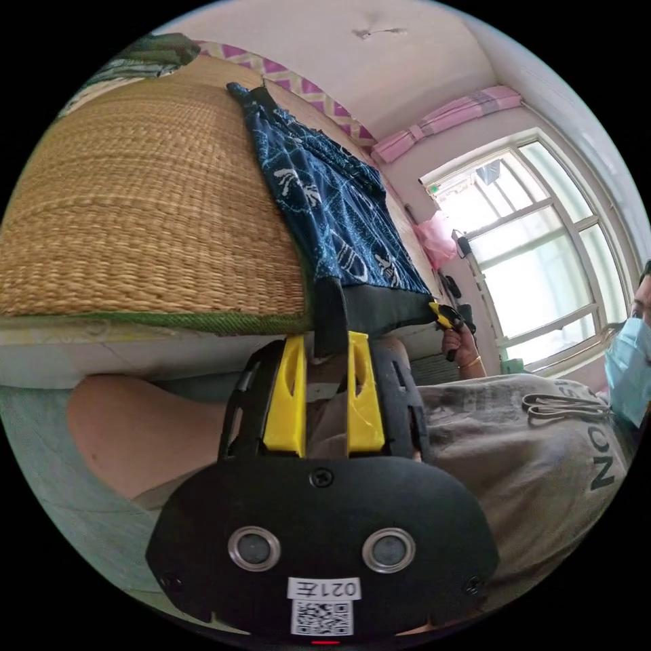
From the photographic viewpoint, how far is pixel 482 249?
177.9 cm

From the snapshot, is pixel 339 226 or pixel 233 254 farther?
pixel 339 226

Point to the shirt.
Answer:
(336, 211)

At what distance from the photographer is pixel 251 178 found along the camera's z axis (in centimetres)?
22.3

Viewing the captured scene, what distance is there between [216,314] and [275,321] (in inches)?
2.40

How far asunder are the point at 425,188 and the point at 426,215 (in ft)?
1.416

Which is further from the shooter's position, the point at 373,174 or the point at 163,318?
the point at 373,174

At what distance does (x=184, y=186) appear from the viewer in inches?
5.44

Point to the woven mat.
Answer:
[148, 211]

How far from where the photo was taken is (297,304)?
218 millimetres

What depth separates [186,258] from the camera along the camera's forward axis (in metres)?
0.132

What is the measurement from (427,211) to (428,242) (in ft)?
2.811

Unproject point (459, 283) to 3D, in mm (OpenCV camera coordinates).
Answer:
(1537, -564, 1880)

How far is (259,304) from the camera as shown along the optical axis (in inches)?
7.10

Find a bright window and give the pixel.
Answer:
(542, 250)

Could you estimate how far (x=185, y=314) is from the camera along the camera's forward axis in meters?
0.125

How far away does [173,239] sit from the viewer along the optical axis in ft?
0.408

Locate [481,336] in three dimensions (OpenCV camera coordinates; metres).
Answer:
(1.795, 0.052, 1.810)

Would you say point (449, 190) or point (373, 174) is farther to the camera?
point (449, 190)

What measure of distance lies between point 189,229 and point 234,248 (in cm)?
5.2
